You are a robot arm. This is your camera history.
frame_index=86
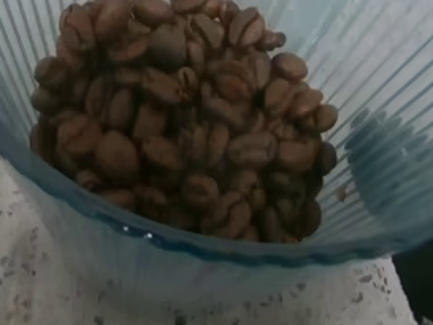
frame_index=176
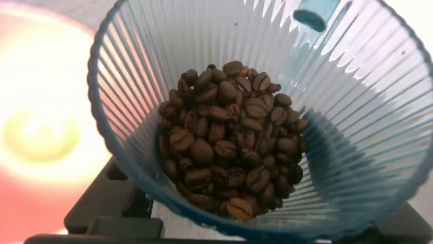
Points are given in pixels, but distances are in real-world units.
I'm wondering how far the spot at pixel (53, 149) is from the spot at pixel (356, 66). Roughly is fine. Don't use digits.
Nine inches.
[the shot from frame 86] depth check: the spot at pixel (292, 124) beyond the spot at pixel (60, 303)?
No.
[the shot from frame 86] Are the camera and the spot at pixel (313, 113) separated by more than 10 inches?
No.
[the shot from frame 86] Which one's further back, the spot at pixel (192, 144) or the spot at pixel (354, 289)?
The spot at pixel (354, 289).
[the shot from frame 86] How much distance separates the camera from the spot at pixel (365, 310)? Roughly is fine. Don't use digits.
Seven inches.
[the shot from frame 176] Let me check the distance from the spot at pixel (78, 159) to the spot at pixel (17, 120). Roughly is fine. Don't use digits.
Two inches.
